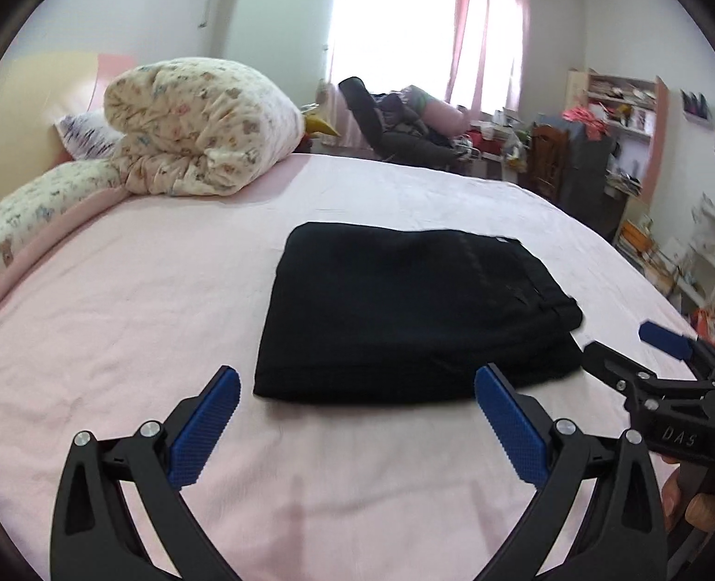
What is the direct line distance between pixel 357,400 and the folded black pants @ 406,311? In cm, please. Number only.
8.6
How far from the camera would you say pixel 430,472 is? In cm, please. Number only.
15.6
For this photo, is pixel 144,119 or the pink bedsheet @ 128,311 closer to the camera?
pink bedsheet @ 128,311
